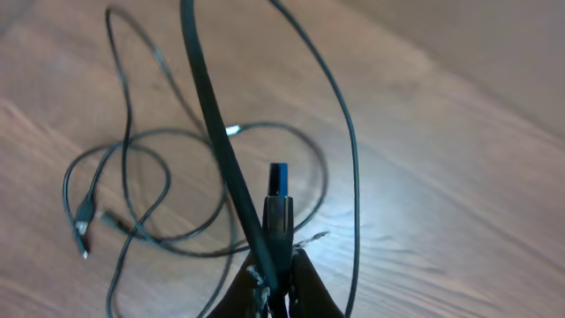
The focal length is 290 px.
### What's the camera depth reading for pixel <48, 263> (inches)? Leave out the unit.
13.3

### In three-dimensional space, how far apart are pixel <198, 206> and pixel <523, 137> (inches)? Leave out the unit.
18.4

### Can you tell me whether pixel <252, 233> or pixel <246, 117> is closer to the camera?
pixel <252, 233>

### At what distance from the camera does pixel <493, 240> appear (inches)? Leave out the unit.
15.2

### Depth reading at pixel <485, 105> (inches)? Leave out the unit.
16.2

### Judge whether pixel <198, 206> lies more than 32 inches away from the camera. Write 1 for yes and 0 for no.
0

